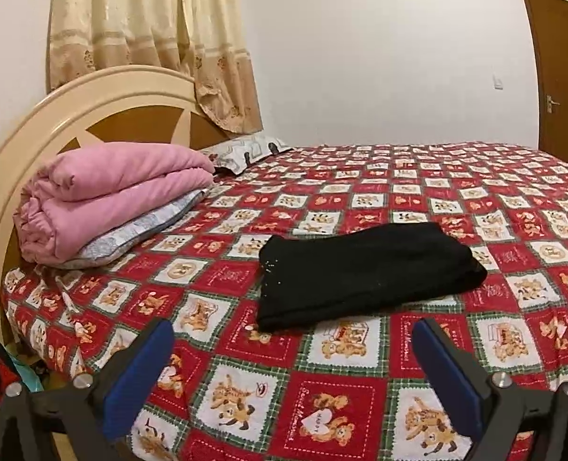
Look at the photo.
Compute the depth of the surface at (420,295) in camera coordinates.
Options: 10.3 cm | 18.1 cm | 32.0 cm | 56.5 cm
32.0 cm

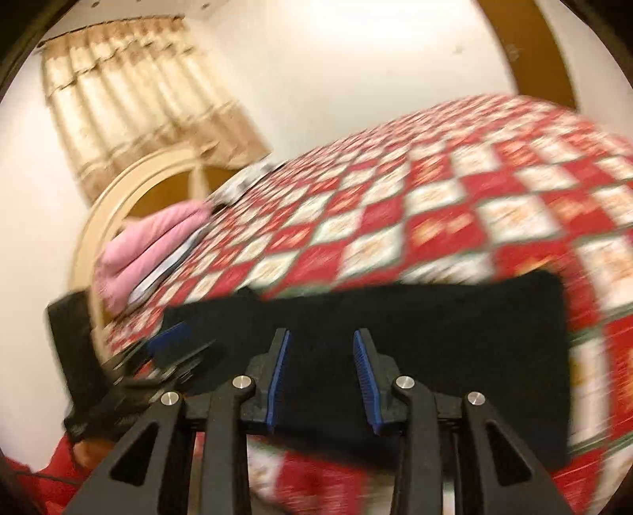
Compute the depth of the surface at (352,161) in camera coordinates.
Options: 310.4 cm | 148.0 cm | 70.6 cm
70.6 cm

